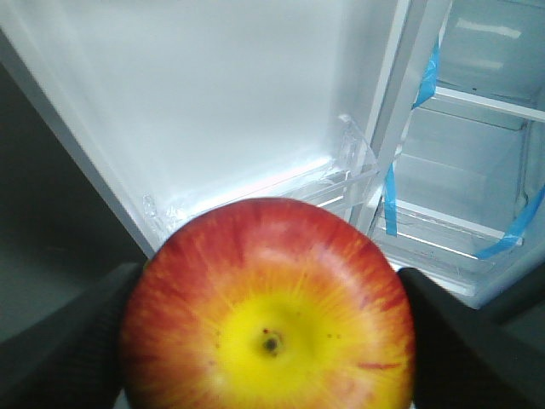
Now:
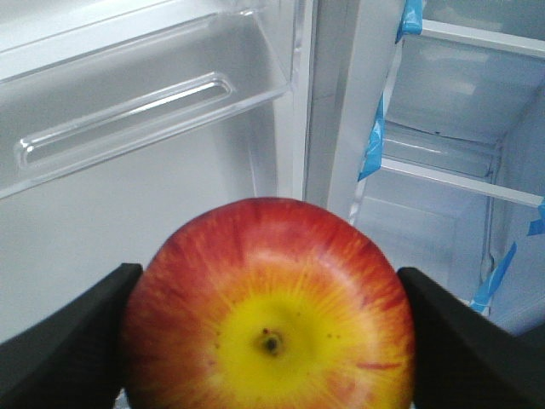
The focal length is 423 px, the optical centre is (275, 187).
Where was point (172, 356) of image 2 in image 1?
on the gripper
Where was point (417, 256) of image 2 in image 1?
[451, 207]
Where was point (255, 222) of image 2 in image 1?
moved
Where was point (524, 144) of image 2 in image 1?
out of view
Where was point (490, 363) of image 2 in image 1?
on the gripper
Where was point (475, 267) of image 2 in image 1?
[508, 210]
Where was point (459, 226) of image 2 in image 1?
[491, 180]
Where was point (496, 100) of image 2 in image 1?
[533, 54]
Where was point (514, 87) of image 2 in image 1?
out of view
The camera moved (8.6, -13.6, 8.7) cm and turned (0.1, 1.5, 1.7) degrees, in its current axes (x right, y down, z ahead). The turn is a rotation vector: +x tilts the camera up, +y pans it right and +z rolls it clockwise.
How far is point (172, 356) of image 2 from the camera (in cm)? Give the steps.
Same point in image 1: it moves with the camera, so can't triangulate
Estimated depth ≈ 7.3 cm
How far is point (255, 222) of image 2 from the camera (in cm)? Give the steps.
Same point in image 1: it moved, so can't triangulate
Estimated depth ≈ 9.9 cm
